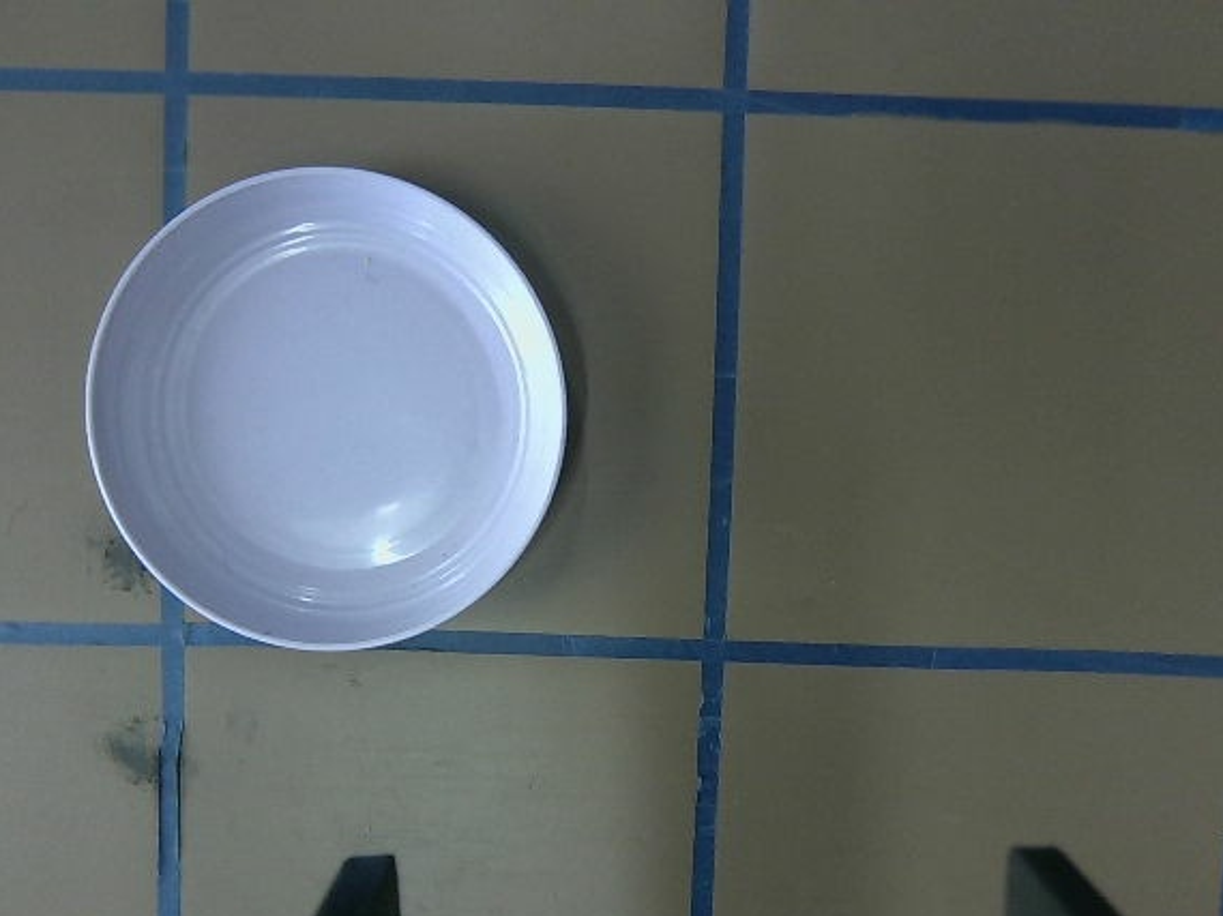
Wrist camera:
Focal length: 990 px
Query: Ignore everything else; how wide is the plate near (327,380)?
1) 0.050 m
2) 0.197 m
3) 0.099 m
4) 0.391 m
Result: 2
